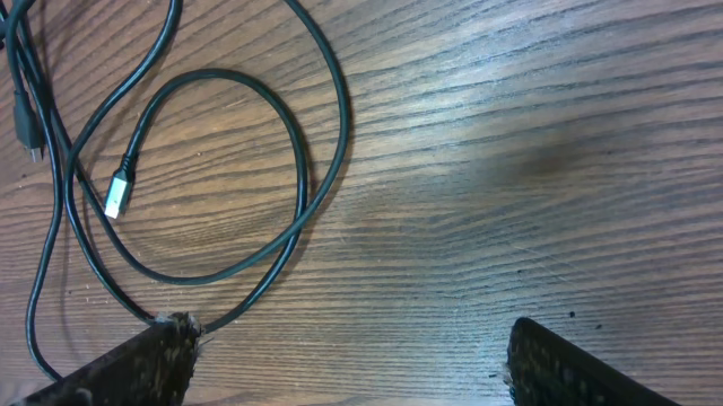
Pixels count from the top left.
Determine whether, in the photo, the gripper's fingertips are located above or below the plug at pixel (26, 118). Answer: Below
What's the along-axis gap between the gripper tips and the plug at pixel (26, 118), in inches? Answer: 6.3 inches
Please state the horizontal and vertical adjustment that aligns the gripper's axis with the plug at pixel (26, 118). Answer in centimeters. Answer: Left 21.2 centimeters, up 2.3 centimeters
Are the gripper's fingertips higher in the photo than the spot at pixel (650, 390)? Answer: Yes
